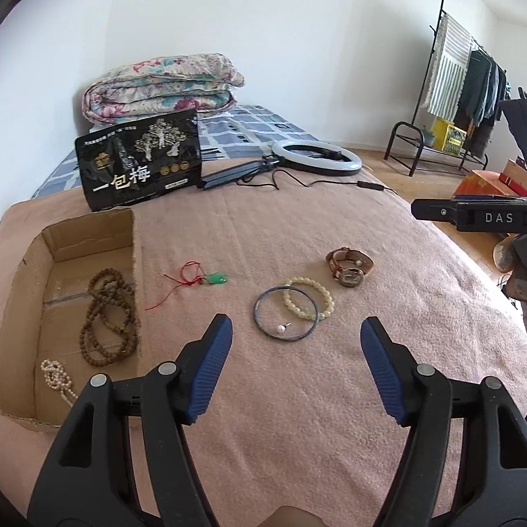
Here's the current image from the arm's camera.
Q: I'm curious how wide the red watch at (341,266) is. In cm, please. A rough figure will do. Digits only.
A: 6
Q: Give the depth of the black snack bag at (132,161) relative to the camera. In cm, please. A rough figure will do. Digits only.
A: 35
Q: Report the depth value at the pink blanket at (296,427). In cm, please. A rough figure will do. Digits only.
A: 18
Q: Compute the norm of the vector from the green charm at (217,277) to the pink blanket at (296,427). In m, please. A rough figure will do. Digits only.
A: 0.19
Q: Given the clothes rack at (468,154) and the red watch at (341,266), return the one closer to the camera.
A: red watch
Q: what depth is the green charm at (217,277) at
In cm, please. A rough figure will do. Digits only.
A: 30
